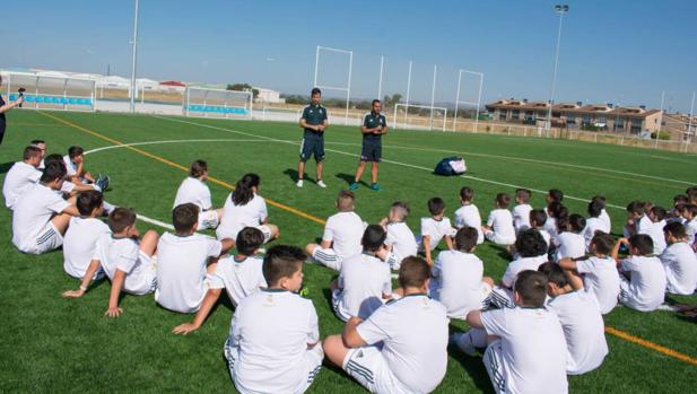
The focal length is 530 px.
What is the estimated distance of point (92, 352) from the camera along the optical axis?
4461 millimetres

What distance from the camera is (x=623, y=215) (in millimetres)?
12648

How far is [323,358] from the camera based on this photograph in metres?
4.55

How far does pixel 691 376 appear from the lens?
487 centimetres

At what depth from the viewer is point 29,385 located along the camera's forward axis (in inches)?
154

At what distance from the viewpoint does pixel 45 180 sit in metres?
6.72

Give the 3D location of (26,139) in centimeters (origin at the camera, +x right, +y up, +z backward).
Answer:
(-1057, 189, -1748)

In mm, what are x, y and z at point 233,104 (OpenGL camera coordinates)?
(-9566, 7690, -44219)

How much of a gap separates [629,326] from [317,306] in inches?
135

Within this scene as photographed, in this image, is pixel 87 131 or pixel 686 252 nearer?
pixel 686 252

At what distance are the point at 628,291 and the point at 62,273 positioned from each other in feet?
21.8

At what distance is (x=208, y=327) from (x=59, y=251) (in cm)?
298

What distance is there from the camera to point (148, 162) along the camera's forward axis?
14.6 m

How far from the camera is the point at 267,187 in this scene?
12414 mm

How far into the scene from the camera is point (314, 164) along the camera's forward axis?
17094 millimetres

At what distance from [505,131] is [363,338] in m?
55.3

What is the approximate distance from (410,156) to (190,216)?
16.9m

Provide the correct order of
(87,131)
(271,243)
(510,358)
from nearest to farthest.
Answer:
(510,358), (271,243), (87,131)

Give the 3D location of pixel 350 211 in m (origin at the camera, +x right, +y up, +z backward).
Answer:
(0.03, -0.19, -6.95)

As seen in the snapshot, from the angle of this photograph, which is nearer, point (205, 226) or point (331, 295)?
point (331, 295)

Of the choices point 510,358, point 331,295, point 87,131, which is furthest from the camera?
point 87,131

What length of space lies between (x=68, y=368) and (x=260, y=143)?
1829 centimetres
